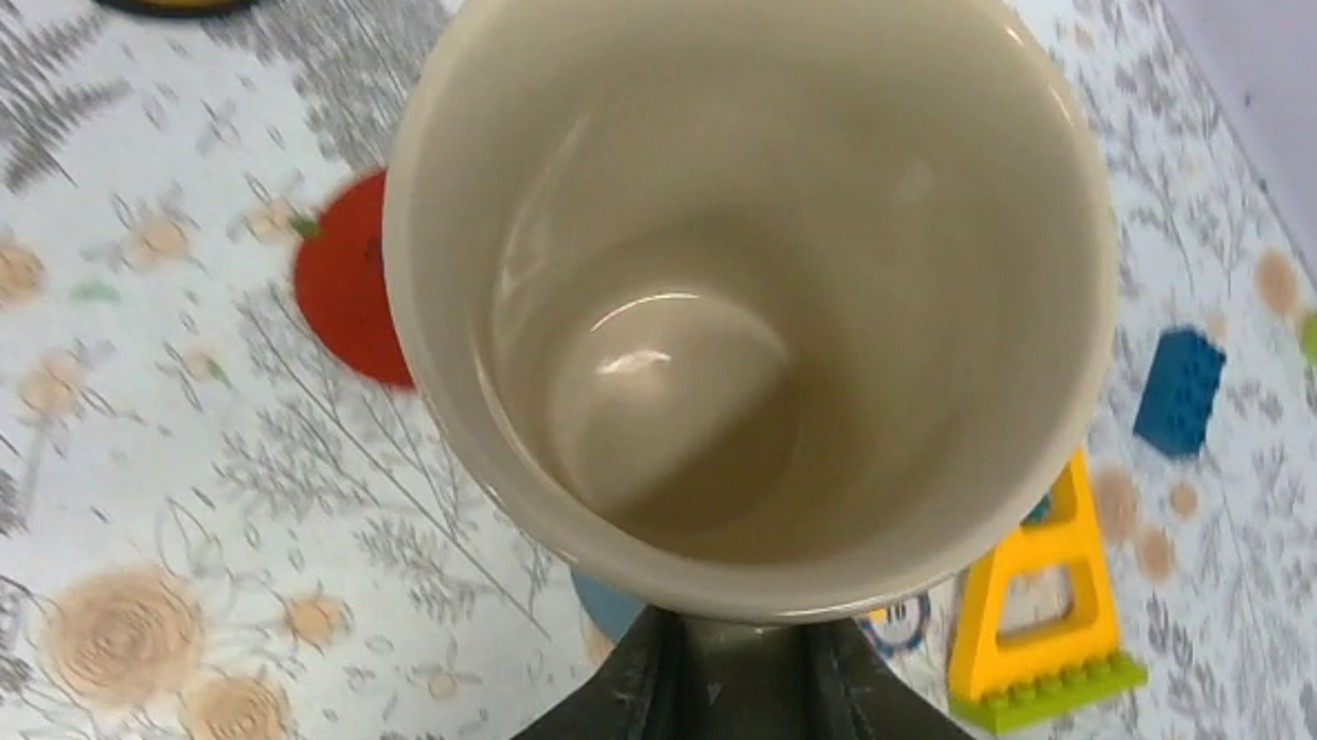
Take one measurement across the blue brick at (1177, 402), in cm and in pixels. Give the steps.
Actual size ≈ 6.7 cm
Opposite edges: (1163, 452), (1198, 333)
Size in pixels = √((1198 - 1163)² + (452 - 333)²) = 124 px
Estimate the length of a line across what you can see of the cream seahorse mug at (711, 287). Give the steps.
Actual size ≈ 8.5 cm
Opposite edges: (389, 287), (1116, 287)
Size in pixels = 1116 - 389 = 727 px
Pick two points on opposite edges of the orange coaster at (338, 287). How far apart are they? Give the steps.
Actual size ≈ 6.1 cm
Opposite edges: (335, 200), (357, 372)
Size in pixels = √((357 - 335)² + (372 - 200)²) = 173 px
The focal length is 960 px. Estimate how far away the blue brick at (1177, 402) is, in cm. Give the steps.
Distance = focal length · actual size / size in pixels = 960 · 6.7 / 124 = 51.9 cm
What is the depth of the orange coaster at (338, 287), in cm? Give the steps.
Distance = focal length · actual size / size in pixels = 960 · 6.1 / 173 = 33.8 cm
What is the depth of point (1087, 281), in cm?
12.0
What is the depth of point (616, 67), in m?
0.122
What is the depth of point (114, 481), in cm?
29.7
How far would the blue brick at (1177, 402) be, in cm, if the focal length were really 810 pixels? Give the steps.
Distance = focal length · actual size / size in pixels = 810 · 6.7 / 124 = 43.8 cm
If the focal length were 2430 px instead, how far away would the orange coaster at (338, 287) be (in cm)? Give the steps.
Distance = focal length · actual size / size in pixels = 2430 · 6.1 / 173 = 85.7 cm
